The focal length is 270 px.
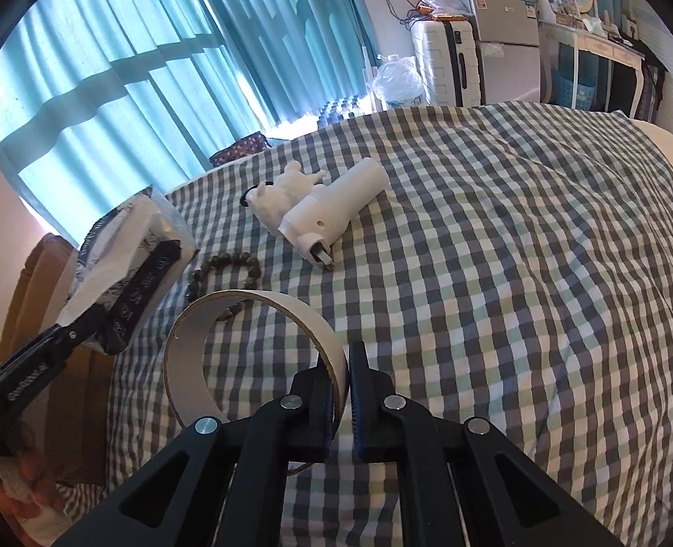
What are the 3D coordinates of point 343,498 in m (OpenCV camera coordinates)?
(0.004, 0.132, 0.121)

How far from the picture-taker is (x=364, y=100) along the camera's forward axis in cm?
145.6

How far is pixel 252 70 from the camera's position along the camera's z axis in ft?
4.650

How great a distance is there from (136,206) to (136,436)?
0.217 metres

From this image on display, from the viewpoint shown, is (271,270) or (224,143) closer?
(271,270)

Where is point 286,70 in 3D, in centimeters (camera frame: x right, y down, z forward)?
(-34.3, -137.9, 146.1)

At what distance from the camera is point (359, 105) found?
1.355m

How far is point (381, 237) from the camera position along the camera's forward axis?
0.209 metres

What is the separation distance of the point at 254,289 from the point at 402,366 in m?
0.139

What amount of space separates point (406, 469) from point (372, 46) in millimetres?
1893

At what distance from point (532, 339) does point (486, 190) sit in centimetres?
13.2

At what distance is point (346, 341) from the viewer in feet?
0.574

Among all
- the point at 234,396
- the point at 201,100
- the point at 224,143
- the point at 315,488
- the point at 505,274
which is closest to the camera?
the point at 315,488

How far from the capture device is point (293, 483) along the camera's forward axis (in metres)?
0.134

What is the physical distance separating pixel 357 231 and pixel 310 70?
71.79 inches

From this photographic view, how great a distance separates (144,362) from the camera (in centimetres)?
22.5

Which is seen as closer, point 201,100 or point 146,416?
point 146,416

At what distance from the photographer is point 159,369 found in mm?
210

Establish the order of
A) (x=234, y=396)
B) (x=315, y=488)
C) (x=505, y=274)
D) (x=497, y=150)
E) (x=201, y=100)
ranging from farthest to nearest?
(x=201, y=100)
(x=497, y=150)
(x=234, y=396)
(x=505, y=274)
(x=315, y=488)

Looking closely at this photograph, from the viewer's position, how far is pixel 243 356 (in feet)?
0.643

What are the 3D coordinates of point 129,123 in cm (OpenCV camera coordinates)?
(-77.9, -56.2, 68.8)

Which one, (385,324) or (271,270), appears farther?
(271,270)
